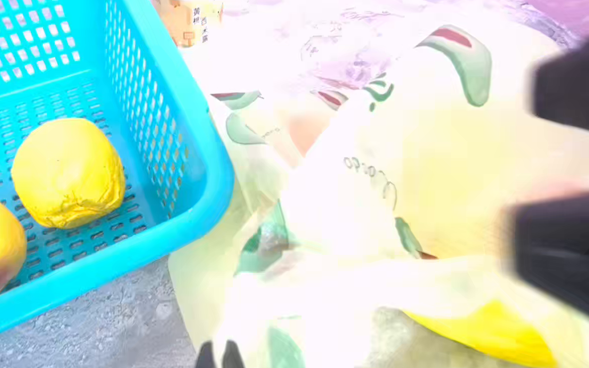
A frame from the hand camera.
Let me know the depth of the point at [51, 77]. Measure in mm. Format: JSON
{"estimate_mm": 279}
From this vantage point, how far off is the point at [196, 144], in mm? Format: JSON
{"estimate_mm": 174}
What depth does the camera see the point at [126, 151] at, in mm? Format: JSON
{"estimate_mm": 267}
